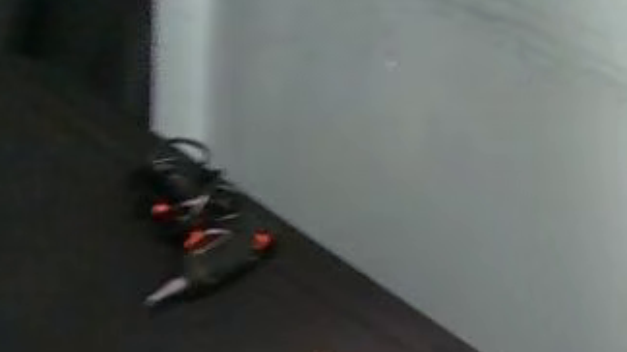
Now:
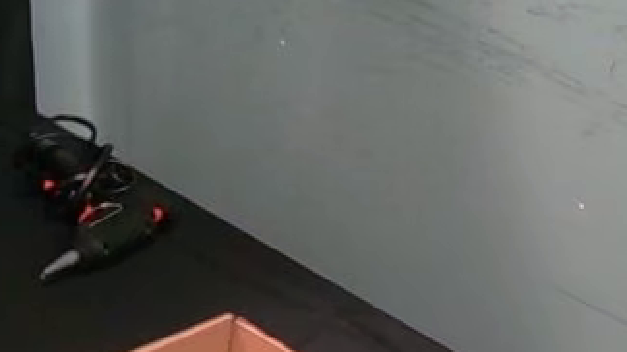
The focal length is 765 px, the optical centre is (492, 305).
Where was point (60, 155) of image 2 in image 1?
[175, 179]
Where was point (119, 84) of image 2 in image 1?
[230, 98]
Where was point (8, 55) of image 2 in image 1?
[130, 69]
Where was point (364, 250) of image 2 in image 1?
[459, 276]
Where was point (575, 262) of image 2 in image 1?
out of view
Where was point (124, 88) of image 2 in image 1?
[235, 102]
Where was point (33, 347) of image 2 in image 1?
out of view
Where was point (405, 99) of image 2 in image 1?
[511, 127]
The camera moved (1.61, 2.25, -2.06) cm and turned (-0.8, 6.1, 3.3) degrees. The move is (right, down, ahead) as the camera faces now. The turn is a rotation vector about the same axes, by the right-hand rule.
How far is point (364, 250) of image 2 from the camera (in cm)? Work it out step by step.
Match in image 1: (459, 276)
Lens distortion: small
With the camera's turn undone = (459, 276) rotated by (0.8, -6.1, -3.3) degrees = (375, 269)
Parallax in y = 269 - 250 = 19 px
Pixels from centre = 269 - 305 = -36 px
Depth = (focal length × move down - pixels from centre × move ahead) / parallax = (765 × 2.25 - (-36) × (-2.06)) / 19 = (1721.25 - 74.16) / 19 = 1647.09 / 19 = 86.7 cm
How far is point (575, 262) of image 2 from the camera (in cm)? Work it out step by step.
Match in image 1: out of view, so can't triangulate
Depth ≈ 74.3 cm
